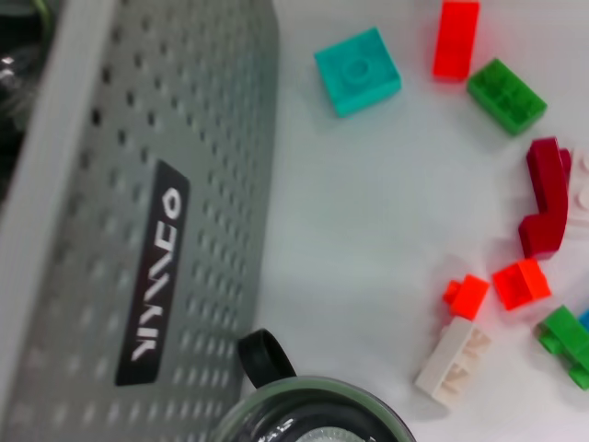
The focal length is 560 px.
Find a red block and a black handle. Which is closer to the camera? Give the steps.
Red block: pixel (456, 40), depth ≈ 24.8 cm
Black handle: pixel (260, 358), depth ≈ 20.1 cm
Compare the depths: 20.1 < 24.8
Closer to the camera: black handle
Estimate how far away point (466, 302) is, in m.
0.22
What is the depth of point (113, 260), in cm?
13.0
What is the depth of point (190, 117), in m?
0.17
